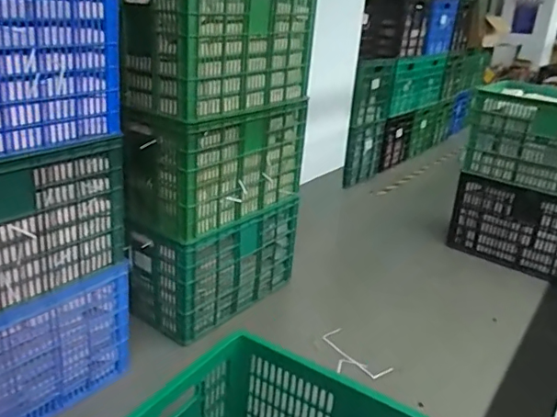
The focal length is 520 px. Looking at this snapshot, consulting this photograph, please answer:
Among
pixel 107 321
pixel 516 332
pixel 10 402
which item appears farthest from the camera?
pixel 516 332

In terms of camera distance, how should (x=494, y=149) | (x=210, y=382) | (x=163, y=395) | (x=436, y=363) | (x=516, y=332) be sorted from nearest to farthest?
(x=163, y=395), (x=210, y=382), (x=436, y=363), (x=516, y=332), (x=494, y=149)

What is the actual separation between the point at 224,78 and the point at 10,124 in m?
0.639

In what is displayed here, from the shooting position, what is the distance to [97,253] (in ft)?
4.674

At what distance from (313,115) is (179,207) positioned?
1.428 meters

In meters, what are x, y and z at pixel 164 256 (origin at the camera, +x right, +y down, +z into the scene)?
(-0.379, 0.159, 1.695)

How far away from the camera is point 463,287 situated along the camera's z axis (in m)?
2.256

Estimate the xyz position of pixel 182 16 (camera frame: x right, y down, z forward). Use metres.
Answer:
(-0.261, -0.521, 1.368)

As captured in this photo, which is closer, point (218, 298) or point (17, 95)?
point (17, 95)

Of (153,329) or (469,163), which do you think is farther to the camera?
(469,163)

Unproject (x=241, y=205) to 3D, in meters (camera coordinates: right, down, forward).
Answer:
(-0.130, -0.012, 1.776)

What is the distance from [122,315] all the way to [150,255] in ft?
0.782

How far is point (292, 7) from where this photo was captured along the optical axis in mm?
1663

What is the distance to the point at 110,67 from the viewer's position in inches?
49.59

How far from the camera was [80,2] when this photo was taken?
1.131 metres

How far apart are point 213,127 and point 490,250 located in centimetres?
157.6

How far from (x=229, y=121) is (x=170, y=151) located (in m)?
0.210

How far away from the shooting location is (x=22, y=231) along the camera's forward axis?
120.9 centimetres

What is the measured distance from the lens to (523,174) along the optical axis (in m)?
2.288

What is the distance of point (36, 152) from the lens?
3.899ft

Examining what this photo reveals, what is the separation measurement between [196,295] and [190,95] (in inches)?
27.19

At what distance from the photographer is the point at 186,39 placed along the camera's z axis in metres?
1.378

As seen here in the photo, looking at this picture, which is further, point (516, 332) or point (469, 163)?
point (469, 163)
